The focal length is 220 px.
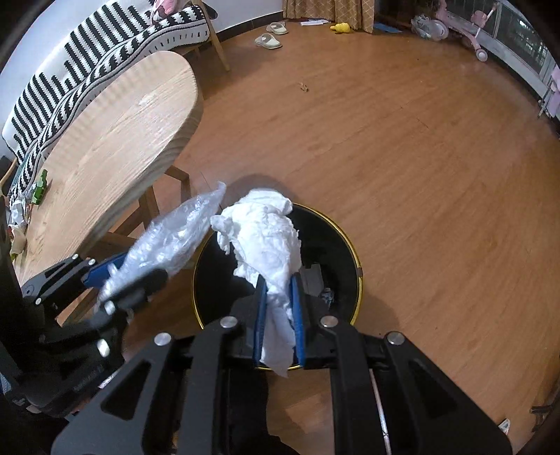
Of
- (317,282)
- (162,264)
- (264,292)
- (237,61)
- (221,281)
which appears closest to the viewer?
(264,292)

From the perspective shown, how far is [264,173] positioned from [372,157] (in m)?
0.355

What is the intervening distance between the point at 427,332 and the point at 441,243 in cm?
25.5

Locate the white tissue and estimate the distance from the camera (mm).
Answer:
(266, 231), 127 mm

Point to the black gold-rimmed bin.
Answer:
[345,242]

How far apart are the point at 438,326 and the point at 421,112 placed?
805 mm

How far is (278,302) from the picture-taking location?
11.0 centimetres

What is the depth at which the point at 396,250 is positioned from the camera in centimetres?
51.6

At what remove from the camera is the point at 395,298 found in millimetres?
476

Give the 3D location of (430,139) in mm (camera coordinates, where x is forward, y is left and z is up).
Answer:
(610, -563, 342)

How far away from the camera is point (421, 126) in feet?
2.080

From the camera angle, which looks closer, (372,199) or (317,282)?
(317,282)

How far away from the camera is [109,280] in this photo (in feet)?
0.354

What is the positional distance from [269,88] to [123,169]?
35.39 inches

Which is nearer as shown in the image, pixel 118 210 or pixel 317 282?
pixel 118 210

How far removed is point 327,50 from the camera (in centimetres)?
91.1

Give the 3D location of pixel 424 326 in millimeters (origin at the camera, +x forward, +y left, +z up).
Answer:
(431, -379, -255)

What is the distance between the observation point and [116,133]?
0.188 metres

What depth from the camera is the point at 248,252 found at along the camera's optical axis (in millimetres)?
121
